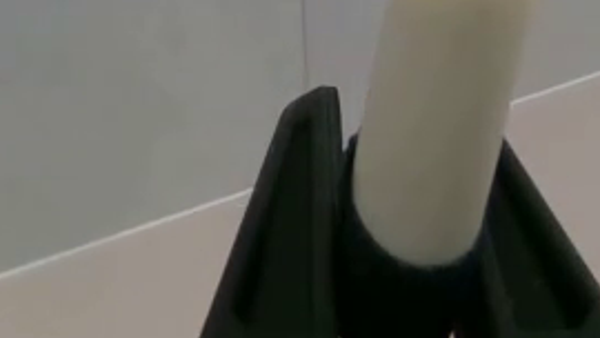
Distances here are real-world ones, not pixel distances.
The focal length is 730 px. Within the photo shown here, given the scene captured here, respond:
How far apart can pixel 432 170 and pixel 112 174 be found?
590 mm

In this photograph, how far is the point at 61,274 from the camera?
636 mm

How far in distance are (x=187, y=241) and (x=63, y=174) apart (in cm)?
12.5

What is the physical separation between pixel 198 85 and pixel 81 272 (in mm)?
191

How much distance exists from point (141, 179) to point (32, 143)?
10.3cm

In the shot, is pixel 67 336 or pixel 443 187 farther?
pixel 67 336

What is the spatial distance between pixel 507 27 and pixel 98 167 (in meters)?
0.591

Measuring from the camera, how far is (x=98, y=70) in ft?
1.911

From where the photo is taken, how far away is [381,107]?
7.3 centimetres

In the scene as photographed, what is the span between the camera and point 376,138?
2.92 inches

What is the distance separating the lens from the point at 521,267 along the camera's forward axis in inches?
3.29

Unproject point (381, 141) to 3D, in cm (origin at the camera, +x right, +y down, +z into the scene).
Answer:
(0.8, -0.3, 7.4)

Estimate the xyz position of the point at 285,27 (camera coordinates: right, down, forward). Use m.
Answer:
(-0.013, -0.126, 0.649)

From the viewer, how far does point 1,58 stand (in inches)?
21.33

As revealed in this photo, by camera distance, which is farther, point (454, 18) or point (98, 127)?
point (98, 127)

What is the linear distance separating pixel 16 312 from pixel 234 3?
0.311 meters

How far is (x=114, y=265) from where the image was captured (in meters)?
0.644

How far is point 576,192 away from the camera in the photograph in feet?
2.330

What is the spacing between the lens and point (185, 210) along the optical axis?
697 millimetres

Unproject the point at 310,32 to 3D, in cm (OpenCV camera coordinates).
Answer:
(0.9, -12.5, 66.5)
